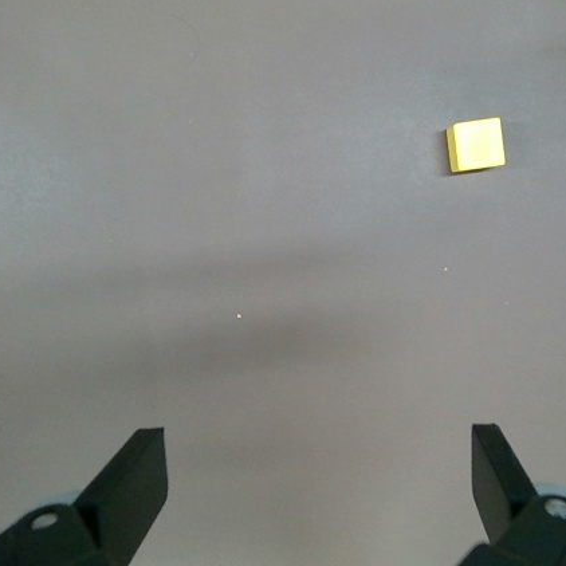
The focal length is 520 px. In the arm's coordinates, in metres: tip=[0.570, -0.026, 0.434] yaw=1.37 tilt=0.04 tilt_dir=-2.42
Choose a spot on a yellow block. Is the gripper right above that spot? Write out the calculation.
Yellow block: at (476, 146)
Where the gripper would land: (352, 263)
Offset right in the picture ≈ 0.132 m
Offset up in the picture ≈ 0.126 m
Picture right, in the arm's axes = (cos(yaw), sin(yaw)) = (cos(1.37), sin(1.37)) = (0.199, 0.980)
Picture up, in the arm's axes = (-sin(yaw), cos(yaw)) = (-0.980, 0.199)
Move = offset right × picture right + offset up × picture up = 0.132 × (0.199, 0.980) + 0.126 × (-0.980, 0.199) = (-0.097, 0.154) m
Target = tip + move = (0.570, -0.026) + (-0.097, 0.154) = (0.473, 0.128) m
Distance to move = √((-0.097)² + 0.154²) = 0.182 m
Lined up (within 0.02 m)? 0.182 ≥ 0.02, so no
